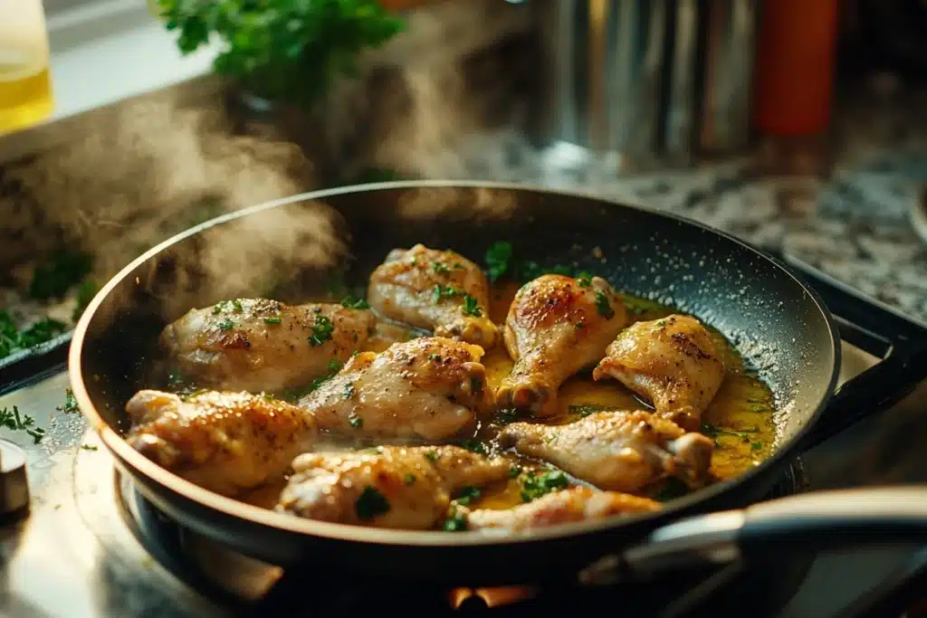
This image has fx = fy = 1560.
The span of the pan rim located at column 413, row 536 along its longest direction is 274 millimetres.
